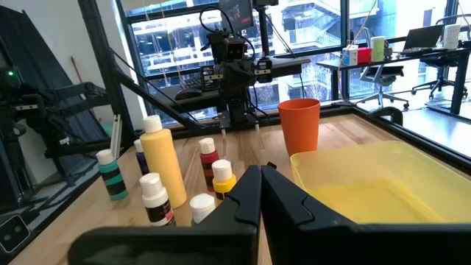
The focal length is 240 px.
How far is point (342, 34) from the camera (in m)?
3.550
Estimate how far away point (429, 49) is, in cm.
234.0
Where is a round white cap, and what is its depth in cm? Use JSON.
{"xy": [221, 165], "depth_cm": 32.9}
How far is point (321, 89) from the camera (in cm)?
345.5
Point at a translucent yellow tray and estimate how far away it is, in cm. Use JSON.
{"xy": [377, 180], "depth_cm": 40.5}
